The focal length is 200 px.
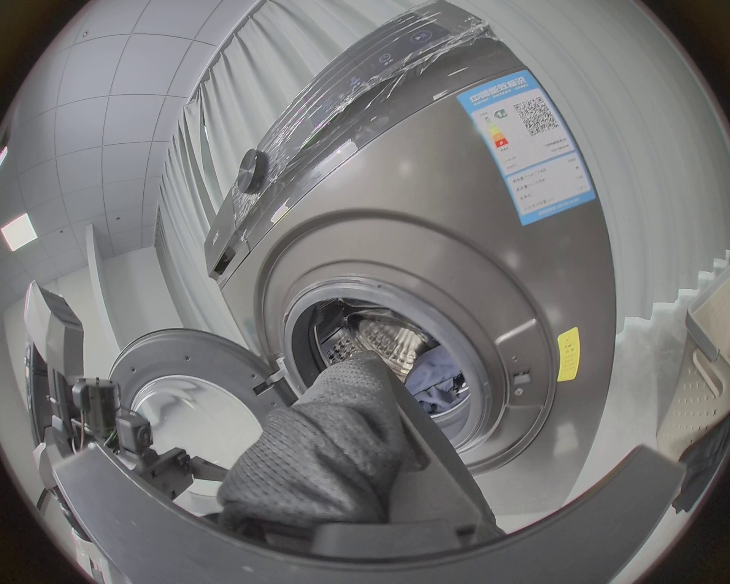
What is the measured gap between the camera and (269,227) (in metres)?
0.230

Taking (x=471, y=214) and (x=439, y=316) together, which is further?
(x=439, y=316)

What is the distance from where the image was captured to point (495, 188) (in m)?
0.113

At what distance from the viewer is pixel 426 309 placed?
0.175 meters

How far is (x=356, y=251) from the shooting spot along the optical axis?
19.8 centimetres

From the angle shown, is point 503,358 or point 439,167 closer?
point 439,167

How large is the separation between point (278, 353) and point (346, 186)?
323mm

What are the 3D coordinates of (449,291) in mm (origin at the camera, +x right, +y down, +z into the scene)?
(73, 0, 164)

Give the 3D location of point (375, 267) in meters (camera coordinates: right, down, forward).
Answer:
(0.010, -0.024, 0.193)

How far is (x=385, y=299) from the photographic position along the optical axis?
0.191 m

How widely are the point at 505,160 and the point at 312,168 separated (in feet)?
0.549

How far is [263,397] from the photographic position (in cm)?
31.9

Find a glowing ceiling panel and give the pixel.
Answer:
[18, 231]

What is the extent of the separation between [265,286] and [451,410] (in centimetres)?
36.9

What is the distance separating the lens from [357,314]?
0.607m

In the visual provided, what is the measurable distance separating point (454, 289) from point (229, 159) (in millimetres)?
1465

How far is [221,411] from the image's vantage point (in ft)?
0.931

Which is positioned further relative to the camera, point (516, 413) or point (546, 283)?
point (516, 413)
